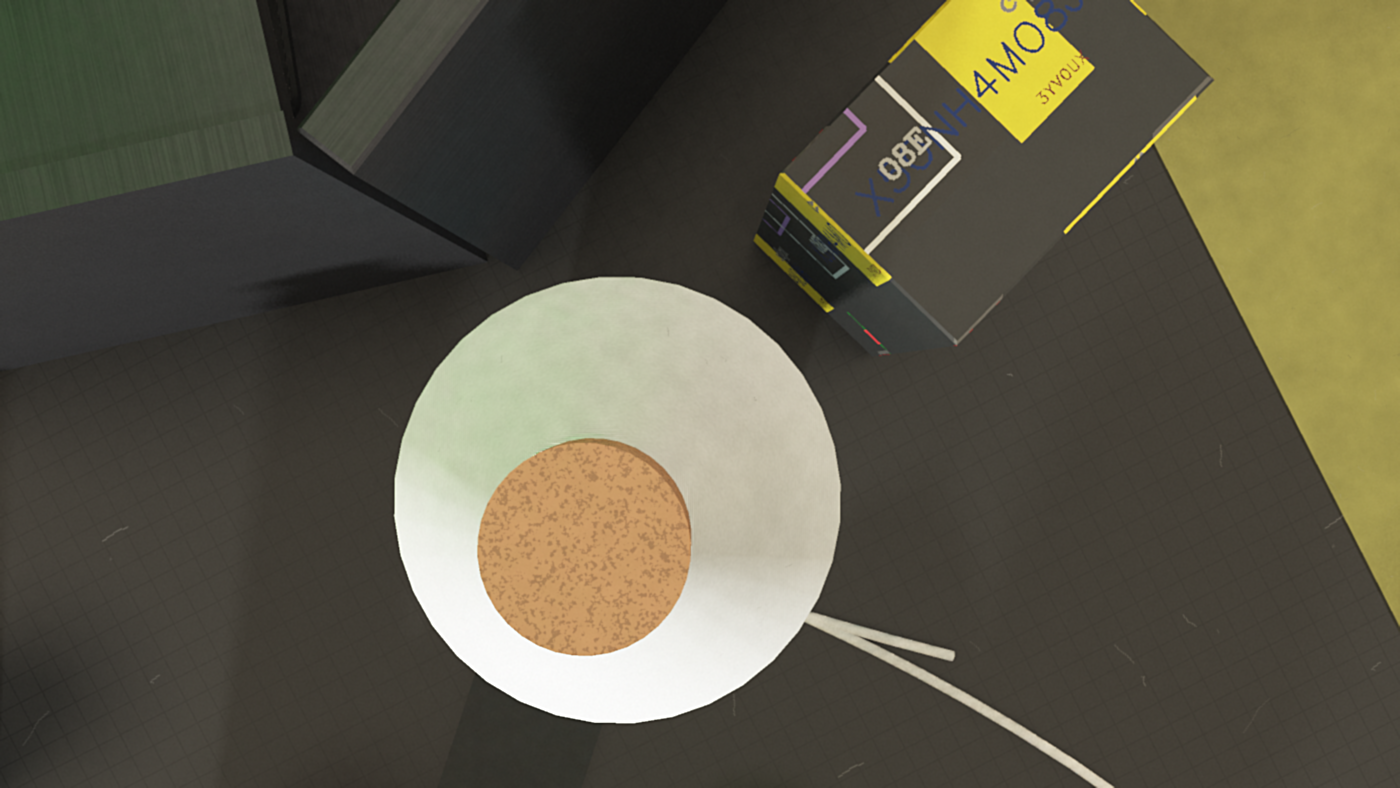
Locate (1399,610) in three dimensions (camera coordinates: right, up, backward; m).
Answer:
(0.702, -0.217, -1.383)

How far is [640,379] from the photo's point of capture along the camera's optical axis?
0.770 ft

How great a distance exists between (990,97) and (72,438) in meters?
0.355

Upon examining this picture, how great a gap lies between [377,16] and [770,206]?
186 millimetres

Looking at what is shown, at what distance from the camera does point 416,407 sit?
27.0 cm

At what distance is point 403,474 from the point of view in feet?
0.876

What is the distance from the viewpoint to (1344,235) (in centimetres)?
137.9

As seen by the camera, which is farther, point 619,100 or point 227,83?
point 619,100

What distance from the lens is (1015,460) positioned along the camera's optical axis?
0.504 meters

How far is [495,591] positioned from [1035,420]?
34.6 cm

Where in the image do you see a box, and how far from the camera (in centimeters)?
(971,162), 33.6 centimeters

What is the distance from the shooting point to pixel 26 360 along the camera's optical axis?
488 mm

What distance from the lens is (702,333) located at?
257 mm

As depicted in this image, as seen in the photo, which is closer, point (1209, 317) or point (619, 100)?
point (619, 100)

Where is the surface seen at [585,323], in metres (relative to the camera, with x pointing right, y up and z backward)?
(-0.021, 0.013, -0.253)

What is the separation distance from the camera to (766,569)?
245 mm

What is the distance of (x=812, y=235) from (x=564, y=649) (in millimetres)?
206

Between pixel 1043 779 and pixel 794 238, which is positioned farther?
pixel 1043 779
